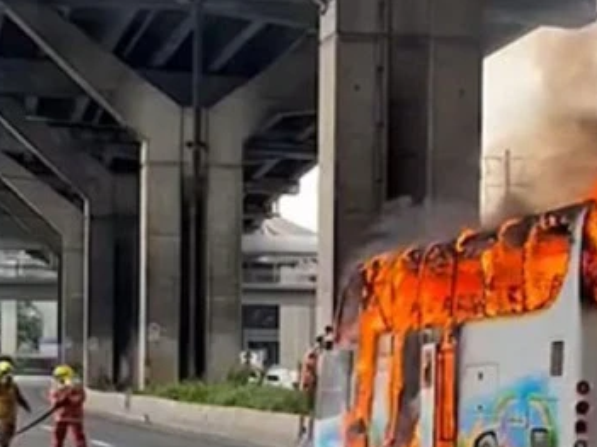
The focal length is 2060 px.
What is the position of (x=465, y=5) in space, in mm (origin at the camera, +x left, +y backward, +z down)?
(-2955, -36459, -3862)

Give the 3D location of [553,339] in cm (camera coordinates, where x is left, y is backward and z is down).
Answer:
(-234, -1888, 106)

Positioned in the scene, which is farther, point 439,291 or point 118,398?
point 118,398

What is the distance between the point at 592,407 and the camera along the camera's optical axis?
60.9 ft

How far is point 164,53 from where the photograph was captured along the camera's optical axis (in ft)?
215

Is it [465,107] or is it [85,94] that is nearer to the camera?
[465,107]

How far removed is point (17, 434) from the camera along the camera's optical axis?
129 feet

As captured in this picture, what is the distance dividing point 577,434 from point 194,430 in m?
27.6

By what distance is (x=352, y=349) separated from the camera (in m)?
24.3

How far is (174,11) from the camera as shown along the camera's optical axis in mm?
54390

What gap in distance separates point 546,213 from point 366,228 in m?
16.4

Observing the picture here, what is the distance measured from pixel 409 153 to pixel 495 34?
9.85 m

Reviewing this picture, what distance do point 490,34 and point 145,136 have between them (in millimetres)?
16370

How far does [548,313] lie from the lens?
19007mm

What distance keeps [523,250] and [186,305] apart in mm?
41823

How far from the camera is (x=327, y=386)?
25.2 metres

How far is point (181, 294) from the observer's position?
61.0m

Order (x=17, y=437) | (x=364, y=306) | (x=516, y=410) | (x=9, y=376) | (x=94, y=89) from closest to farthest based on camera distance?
1. (x=516, y=410)
2. (x=364, y=306)
3. (x=9, y=376)
4. (x=17, y=437)
5. (x=94, y=89)

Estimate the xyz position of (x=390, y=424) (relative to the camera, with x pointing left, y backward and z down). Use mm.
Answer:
(-1022, -22941, 2235)

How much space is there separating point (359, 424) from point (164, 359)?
3527 centimetres

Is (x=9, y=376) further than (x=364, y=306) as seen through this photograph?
Yes

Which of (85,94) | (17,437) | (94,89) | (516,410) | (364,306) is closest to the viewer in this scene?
(516,410)

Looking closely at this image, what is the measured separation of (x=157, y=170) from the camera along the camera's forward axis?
59568 mm
